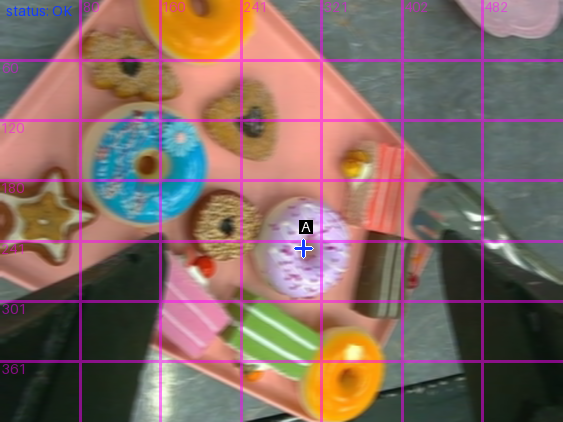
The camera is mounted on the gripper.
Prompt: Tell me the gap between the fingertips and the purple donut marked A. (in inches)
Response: It measures 7.1 in.

